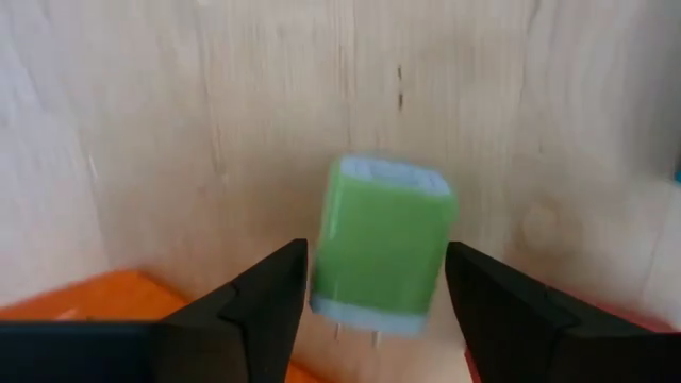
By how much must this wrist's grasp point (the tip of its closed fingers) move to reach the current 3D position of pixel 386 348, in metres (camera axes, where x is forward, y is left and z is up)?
(0.016, -0.006, -0.037)

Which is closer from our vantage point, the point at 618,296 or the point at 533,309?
the point at 533,309

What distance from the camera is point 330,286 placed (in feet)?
0.306

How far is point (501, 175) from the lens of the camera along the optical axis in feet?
0.345

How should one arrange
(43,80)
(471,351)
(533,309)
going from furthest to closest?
(43,80) > (471,351) > (533,309)

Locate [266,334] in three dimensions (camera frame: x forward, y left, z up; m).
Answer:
(0.069, 0.016, -0.028)

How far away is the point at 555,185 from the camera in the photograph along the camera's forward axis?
0.105m

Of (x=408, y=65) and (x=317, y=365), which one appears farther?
(x=317, y=365)

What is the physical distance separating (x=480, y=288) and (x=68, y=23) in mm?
141

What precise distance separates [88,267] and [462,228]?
0.136 meters

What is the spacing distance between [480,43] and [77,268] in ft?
0.523

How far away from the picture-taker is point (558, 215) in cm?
10.7

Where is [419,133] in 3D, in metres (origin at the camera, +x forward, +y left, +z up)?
(0.104, -0.023, 0.019)

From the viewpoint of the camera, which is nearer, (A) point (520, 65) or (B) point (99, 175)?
(A) point (520, 65)

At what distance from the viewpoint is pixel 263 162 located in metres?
0.111

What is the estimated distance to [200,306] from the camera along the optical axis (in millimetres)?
63

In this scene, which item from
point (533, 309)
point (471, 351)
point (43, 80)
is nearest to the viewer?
point (533, 309)

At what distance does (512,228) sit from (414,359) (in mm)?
59

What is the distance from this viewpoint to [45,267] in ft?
0.426

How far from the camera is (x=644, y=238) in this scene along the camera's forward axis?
0.107m

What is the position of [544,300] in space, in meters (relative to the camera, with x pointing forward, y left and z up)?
(0.067, -0.039, -0.021)

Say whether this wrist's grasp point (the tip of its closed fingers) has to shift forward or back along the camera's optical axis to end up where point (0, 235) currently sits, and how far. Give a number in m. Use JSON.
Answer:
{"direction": "forward", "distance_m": 0.018}

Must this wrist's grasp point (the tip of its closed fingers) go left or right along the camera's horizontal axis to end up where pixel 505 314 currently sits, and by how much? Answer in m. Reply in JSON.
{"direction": "right", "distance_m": 0.024}

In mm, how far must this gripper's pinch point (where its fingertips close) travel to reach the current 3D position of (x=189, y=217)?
65

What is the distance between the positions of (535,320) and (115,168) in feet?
0.424

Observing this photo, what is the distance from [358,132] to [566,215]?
70 mm

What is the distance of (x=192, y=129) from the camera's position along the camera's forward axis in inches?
4.34
